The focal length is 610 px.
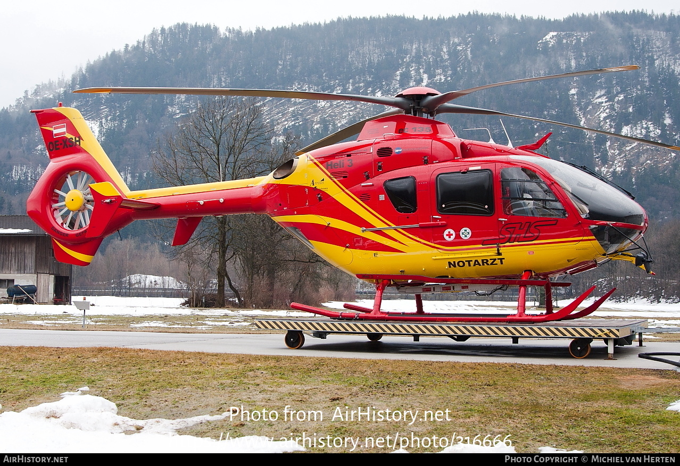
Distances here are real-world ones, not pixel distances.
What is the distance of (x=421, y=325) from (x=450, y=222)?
205 centimetres

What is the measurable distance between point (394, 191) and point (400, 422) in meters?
7.38

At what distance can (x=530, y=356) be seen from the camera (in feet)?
35.8

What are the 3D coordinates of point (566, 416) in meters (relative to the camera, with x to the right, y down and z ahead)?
(2.07, 1.68, 5.53)

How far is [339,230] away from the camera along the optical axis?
42.7 ft

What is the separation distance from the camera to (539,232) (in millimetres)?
10891

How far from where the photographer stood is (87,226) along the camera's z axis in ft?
54.2

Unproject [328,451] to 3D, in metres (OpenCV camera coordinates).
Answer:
(-0.09, 1.64, 4.53)

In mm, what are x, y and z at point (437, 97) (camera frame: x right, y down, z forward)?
(2031, -2817, 12594)

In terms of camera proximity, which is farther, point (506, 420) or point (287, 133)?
point (287, 133)

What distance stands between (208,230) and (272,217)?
24.8 meters

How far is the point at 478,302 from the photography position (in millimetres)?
55938

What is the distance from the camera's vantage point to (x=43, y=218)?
16953 millimetres

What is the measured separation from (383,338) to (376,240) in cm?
416

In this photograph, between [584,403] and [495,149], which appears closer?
[584,403]

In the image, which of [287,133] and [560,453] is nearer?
[560,453]

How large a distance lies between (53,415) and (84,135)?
44.4 feet

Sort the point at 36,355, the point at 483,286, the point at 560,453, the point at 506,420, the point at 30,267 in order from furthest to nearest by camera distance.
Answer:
the point at 30,267
the point at 483,286
the point at 36,355
the point at 506,420
the point at 560,453

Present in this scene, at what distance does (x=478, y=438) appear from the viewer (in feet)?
15.7

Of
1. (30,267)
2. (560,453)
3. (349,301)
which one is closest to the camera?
(560,453)

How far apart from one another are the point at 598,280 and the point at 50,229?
237 feet

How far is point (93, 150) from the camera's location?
17.2m

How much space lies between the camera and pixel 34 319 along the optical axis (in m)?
22.0
